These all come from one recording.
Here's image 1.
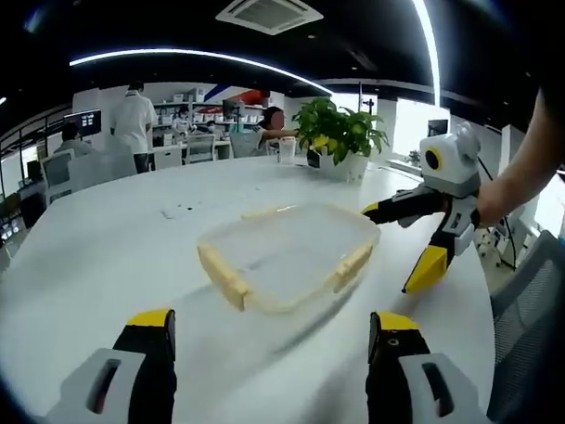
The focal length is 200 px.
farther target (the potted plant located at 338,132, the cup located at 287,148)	The cup.
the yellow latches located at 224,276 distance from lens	4.6 inches.
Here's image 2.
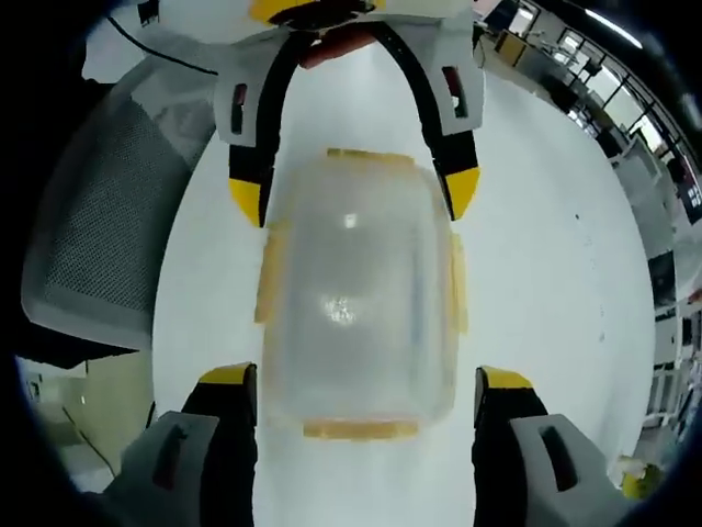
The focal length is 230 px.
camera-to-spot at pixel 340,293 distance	7.6 inches.
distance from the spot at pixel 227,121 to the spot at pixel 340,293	6.0 inches.
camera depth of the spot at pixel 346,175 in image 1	28.3 inches.
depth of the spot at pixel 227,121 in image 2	3.2 inches.
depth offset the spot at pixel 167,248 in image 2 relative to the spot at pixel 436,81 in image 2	4.8 inches.
